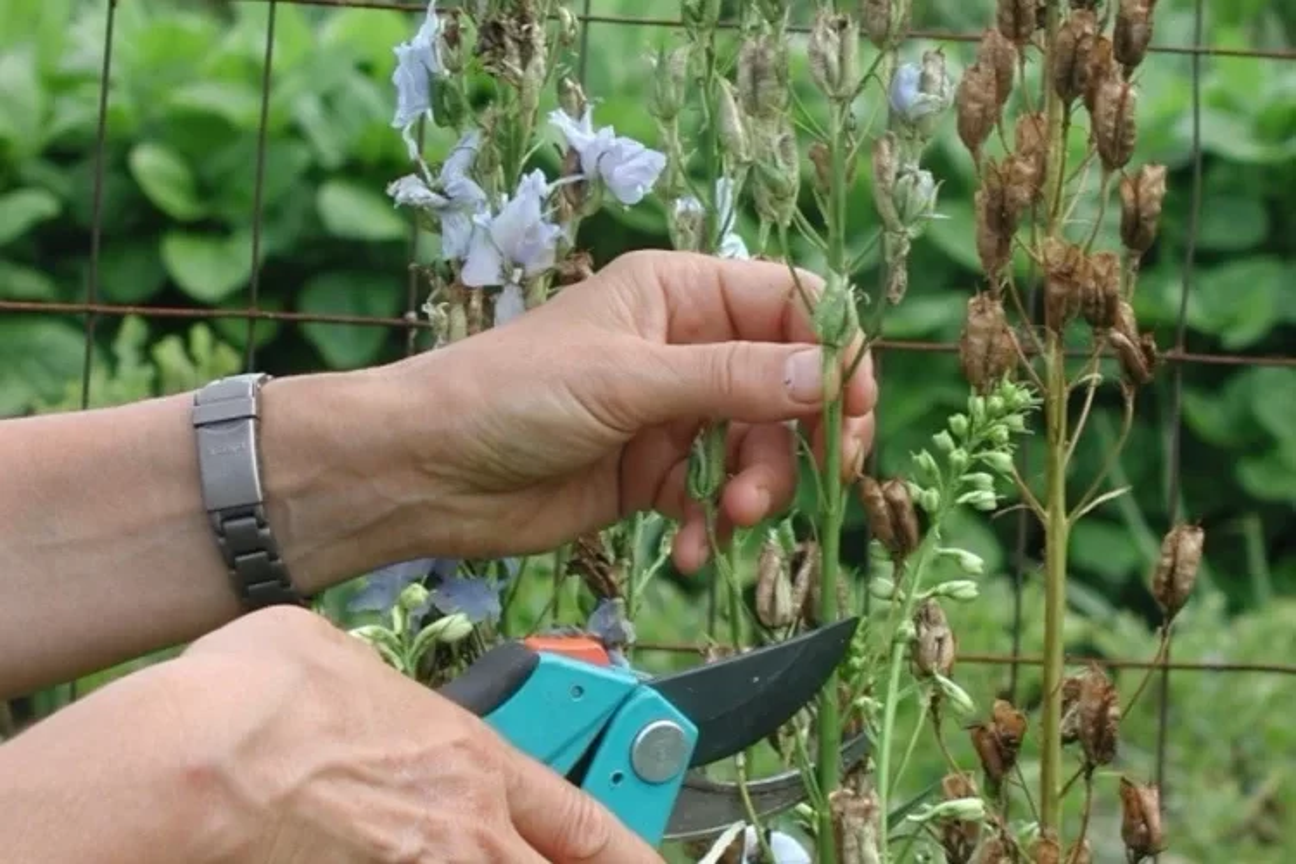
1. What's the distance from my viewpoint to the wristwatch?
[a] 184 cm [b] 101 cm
[b] 101 cm
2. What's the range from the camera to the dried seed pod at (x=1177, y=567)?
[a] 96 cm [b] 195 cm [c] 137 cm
[a] 96 cm
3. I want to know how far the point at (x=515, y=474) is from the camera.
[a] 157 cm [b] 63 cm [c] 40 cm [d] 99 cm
[d] 99 cm
